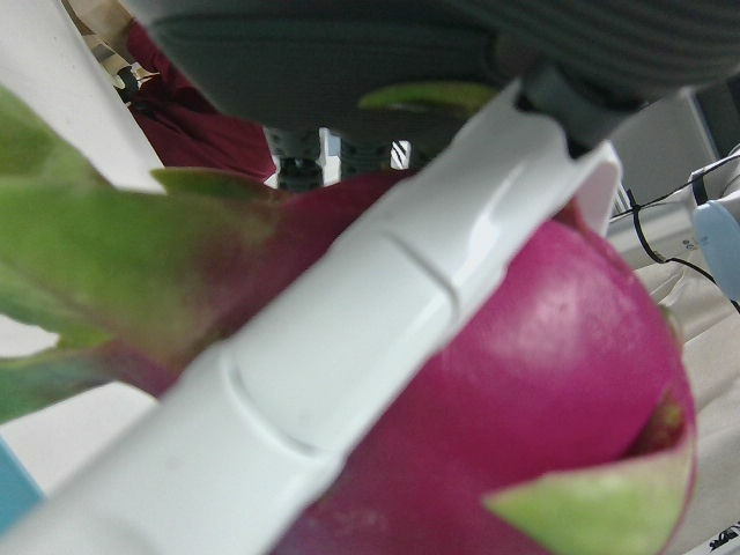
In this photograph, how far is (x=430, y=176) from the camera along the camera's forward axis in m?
0.083

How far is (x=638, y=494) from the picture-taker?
9.5cm

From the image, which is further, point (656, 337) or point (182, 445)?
point (656, 337)

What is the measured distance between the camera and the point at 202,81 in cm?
10.6

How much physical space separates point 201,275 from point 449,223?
0.050 metres

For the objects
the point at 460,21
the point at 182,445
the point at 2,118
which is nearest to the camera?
the point at 182,445

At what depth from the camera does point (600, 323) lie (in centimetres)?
9.5

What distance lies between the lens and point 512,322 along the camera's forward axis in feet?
0.301

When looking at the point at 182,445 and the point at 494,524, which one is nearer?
the point at 182,445

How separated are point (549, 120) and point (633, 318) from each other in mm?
40

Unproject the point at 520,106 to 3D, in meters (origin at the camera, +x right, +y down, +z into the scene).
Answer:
(0.024, -0.028, 0.088)

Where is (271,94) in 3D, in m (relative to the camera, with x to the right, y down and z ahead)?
(-0.020, -0.036, 0.107)

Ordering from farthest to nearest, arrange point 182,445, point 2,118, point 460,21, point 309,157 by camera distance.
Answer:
point 309,157, point 2,118, point 460,21, point 182,445

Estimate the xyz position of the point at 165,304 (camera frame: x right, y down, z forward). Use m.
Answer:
(-0.038, 0.006, 0.099)

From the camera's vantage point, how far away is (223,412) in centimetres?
6.5

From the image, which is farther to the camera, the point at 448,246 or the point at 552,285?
the point at 552,285

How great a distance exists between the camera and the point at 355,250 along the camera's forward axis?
7.7 centimetres

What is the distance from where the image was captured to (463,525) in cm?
9.1

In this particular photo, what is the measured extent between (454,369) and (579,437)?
0.025 meters

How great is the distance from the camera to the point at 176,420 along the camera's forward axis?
6.7 centimetres
